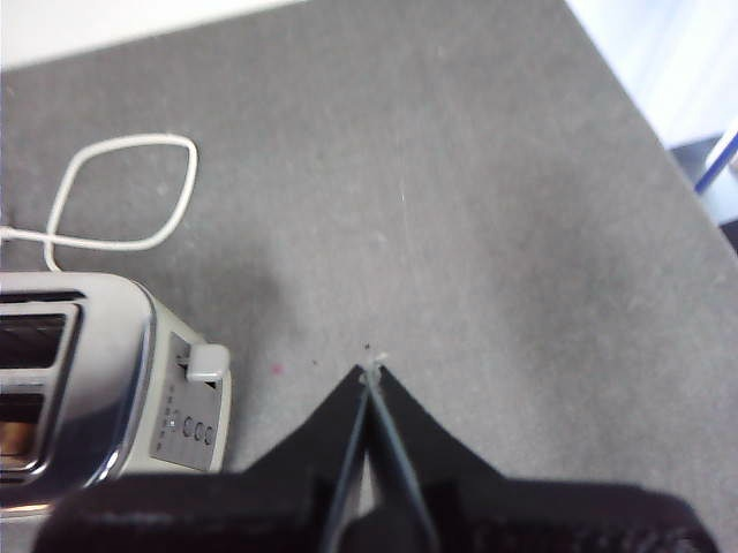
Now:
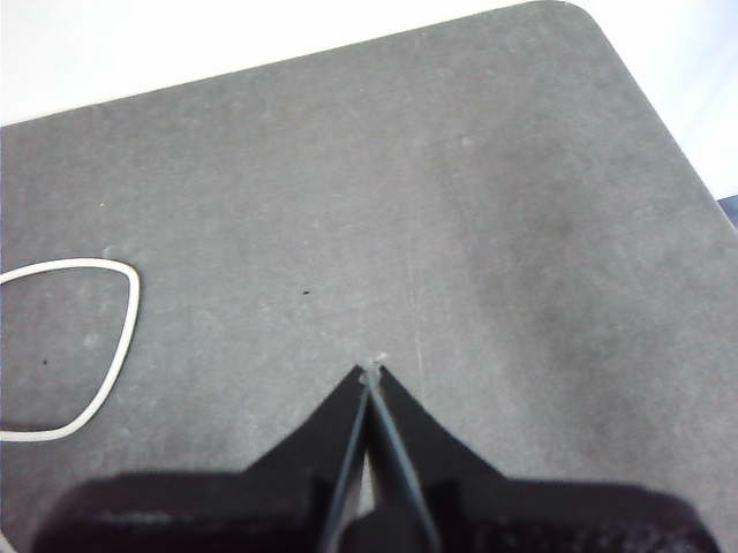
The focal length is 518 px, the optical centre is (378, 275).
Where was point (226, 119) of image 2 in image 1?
[257, 43]
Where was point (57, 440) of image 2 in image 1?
[141, 251]
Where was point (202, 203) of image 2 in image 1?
[241, 100]
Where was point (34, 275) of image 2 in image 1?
[116, 150]
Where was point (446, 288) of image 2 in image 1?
[423, 153]
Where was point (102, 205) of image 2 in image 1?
[165, 102]
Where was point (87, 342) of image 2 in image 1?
[159, 190]
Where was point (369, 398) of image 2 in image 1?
on the gripper
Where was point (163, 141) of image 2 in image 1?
[209, 58]
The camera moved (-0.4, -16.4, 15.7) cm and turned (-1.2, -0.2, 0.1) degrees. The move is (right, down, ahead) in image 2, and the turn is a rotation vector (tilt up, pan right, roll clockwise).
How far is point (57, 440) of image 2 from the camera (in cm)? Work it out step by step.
In image 1: (141, 251)
Lens distortion: small
Corrected for the turn = (141, 251) rotated by (1.2, 0.2, -0.1) degrees = (143, 241)
Parallax in y = 241 − 440 = -199 px
Pixels from centre = 241 − 275 = -34 px
Depth = (focal length × move down − pixels from centre × move ahead) ÷ parallax = (518 × (-16.4) − (-34) × 15.7) ÷ (-199) = (-8495.2 − (-533.8)) ÷ (-199) = -7961.4 ÷ (-199) = 40.0 cm
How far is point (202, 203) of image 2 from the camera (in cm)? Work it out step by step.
In image 1: (241, 100)
Lens distortion: small
Corrected for the turn = (241, 100) rotated by (1.2, 0.2, -0.1) degrees = (242, 88)
Parallax in y = 88 − 203 = -115 px
Pixels from centre = 88 − 275 = -187 px
Depth = (focal length × move down − pixels from centre × move ahead) ÷ parallax = (518 × (-16.4) − (-187) × 15.7) ÷ (-115) = (-8495.2 − (-2935.9)) ÷ (-115) = -5559.3 ÷ (-115) = 48.3 cm
